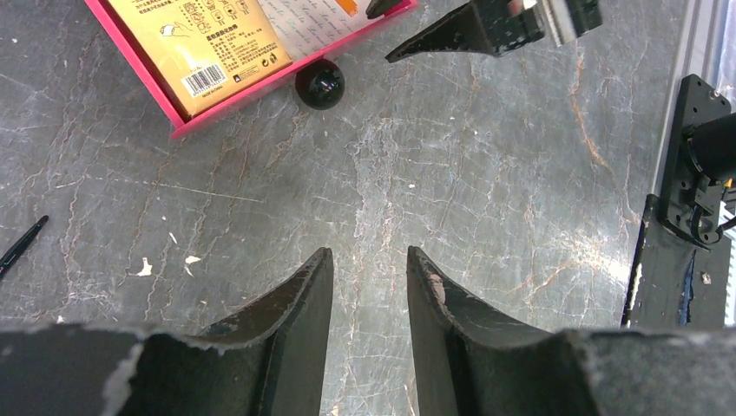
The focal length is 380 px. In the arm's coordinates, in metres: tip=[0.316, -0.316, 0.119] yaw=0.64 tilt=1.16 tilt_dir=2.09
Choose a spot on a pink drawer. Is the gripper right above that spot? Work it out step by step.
Pink drawer: at (253, 92)
Where the gripper would land: (324, 277)
Gap right in the image ≈ -0.052 m
Gap up in the image ≈ 0.090 m
Image right, in the arm's axes = (cos(yaw), sin(yaw)) = (cos(0.64), sin(0.64)) = (0.802, 0.597)
Image up, in the arm's axes = (-sin(yaw), cos(yaw)) = (-0.597, 0.802)
Move = gap right · image right + gap up · image up = -0.052 · (0.802, 0.597) + 0.090 · (-0.597, 0.802) = (-0.095, 0.041) m
Target = tip + move = (0.316, -0.316) + (-0.095, 0.041) = (0.221, -0.275) m
Length of the move = √((-0.095)² + 0.041²) = 0.103 m
Lined up (within 0.02 m)? 0.103 ≥ 0.02, so no
